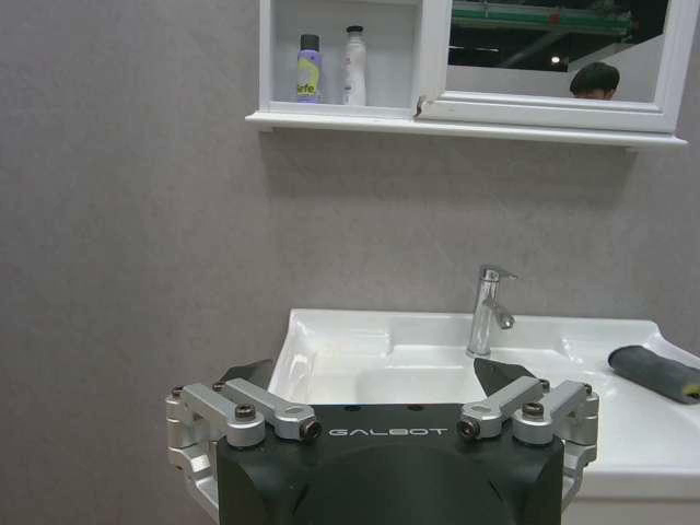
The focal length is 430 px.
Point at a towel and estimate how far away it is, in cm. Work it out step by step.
Pixel: (654, 371)
Opposite edges: (650, 390), (663, 356)
Span in the image = √((663 - 650)² + (390 - 356)²) = 36 px
True span ≈ 6.8 cm
Depth = focal length · true span / span in the image = 430 · 6.8 / 36 = 81.2 cm
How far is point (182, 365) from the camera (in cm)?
94.9
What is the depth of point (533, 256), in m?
0.931
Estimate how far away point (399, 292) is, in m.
0.934
